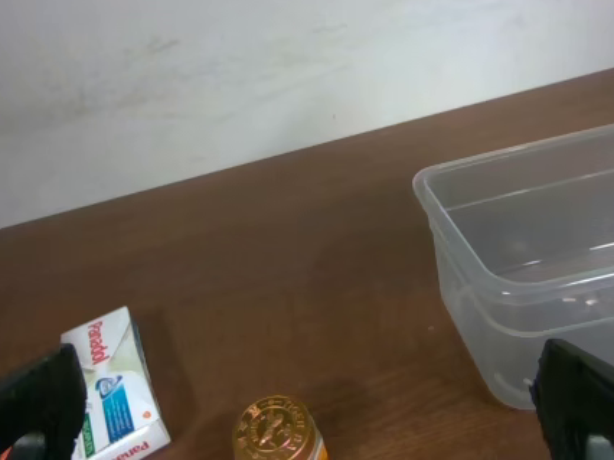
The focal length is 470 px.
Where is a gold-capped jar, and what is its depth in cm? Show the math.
Pixel: (276, 433)
Opposite edges: (235, 427), (314, 427)
Span in pixels = 314 - 235 = 79 px
Physical span ~ 3.9 cm
Distance from the camera = focal length * physical span / span in pixels = 470 * 3.9 / 79 = 23.2 cm
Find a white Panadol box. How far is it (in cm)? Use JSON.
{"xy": [126, 433], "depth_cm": 26.5}
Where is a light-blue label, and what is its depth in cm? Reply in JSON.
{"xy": [108, 387], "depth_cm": 29.2}
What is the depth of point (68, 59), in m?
0.54
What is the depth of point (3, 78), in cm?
53.4
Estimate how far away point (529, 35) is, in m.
0.62
